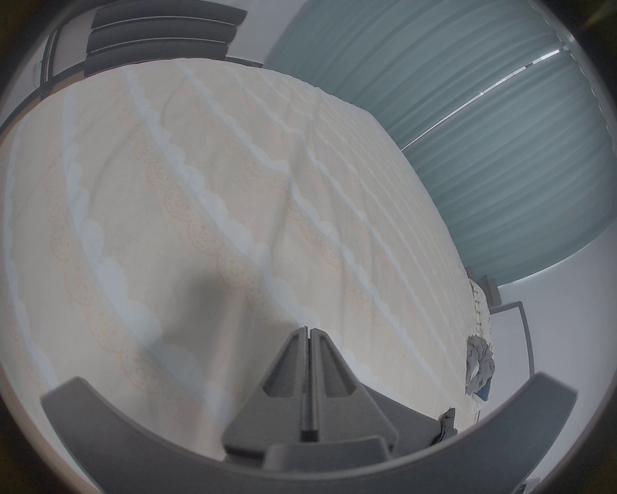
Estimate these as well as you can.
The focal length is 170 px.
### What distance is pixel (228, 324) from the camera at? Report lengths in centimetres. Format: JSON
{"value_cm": 8.5}

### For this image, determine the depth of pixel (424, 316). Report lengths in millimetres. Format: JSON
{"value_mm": 242}

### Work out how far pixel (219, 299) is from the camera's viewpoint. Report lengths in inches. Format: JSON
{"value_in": 3.4}

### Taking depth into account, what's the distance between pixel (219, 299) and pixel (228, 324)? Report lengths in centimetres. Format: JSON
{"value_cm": 1.5}

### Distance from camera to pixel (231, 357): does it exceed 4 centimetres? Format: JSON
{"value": true}

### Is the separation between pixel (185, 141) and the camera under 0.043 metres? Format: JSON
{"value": false}

